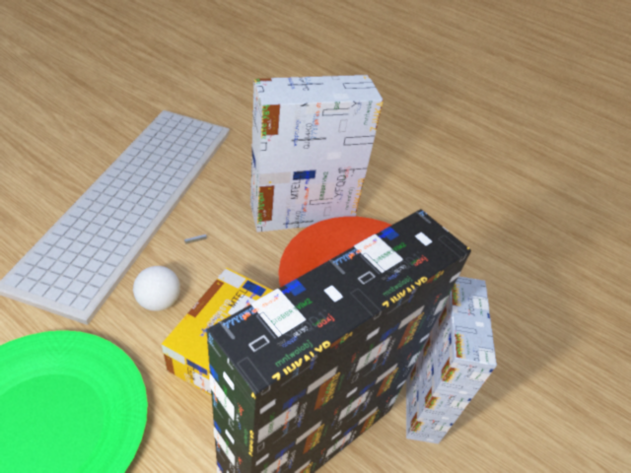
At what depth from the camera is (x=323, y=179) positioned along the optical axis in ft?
2.397

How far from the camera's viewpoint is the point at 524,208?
885mm

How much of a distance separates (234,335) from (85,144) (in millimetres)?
677

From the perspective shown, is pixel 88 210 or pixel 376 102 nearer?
pixel 376 102

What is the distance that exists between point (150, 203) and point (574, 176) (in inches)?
29.73

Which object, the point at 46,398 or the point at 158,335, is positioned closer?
the point at 46,398

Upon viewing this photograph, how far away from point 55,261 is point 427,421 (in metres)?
0.507

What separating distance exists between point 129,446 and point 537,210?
0.721m

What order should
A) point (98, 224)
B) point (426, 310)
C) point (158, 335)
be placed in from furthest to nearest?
point (98, 224)
point (158, 335)
point (426, 310)

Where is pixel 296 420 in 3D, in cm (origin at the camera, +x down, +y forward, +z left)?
(13.6, 38.4, 1.4)

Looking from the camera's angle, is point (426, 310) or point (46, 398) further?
point (46, 398)

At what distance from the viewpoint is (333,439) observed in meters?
0.510

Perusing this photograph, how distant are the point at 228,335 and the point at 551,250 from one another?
66.0cm

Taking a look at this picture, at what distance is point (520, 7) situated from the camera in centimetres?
148.6

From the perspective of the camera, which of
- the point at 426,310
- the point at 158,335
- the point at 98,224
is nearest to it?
the point at 426,310

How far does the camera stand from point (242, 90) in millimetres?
1033

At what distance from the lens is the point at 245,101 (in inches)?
39.64

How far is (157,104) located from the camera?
3.174ft

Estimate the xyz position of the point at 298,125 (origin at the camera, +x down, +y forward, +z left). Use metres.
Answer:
(-0.139, 0.650, 0.022)

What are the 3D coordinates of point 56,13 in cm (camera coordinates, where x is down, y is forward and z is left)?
(-50.1, 115.9, 58.0)

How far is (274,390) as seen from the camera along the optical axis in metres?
0.314

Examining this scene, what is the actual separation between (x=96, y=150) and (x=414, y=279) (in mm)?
681

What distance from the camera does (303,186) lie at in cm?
73.1
